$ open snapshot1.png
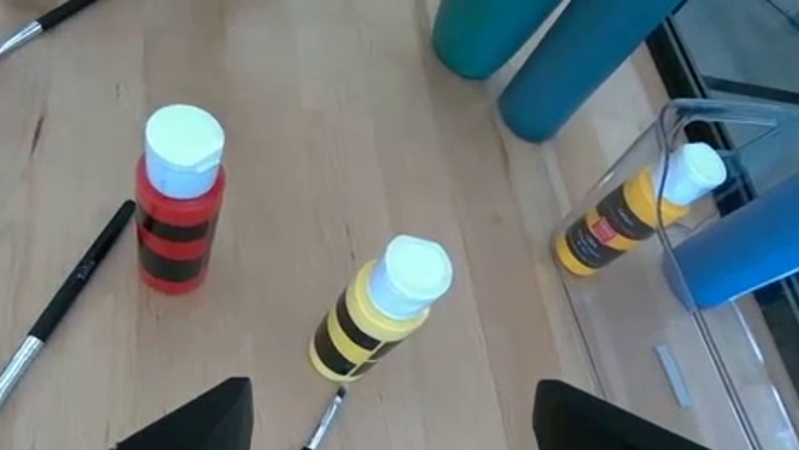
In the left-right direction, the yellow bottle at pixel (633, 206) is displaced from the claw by 5.7 in to the right.
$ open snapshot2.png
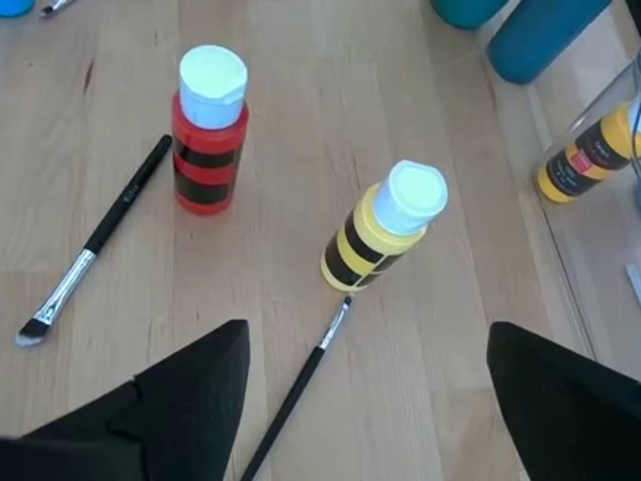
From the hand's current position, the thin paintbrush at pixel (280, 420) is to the left.
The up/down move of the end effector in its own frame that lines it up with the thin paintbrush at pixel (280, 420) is 4.2 in down.
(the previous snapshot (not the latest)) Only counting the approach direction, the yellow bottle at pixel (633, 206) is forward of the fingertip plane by 8.3 in.
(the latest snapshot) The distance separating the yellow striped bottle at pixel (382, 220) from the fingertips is 4.2 in.
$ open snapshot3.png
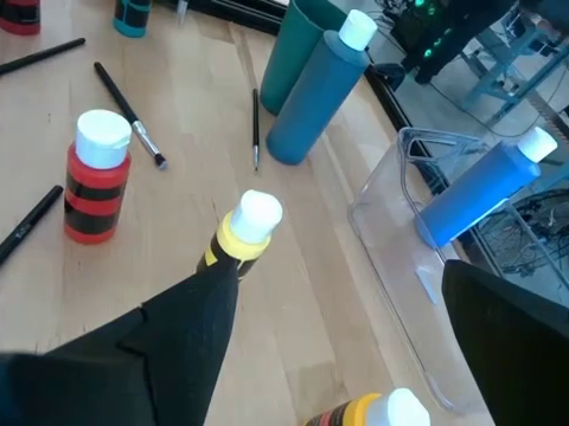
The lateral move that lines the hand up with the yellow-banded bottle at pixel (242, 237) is 2.0 in to the left.
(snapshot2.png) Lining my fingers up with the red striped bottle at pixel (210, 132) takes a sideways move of 2.5 in to the left.
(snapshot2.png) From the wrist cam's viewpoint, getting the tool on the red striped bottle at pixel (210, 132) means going up.
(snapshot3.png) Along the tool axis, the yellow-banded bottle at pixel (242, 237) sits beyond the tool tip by 4.7 in.
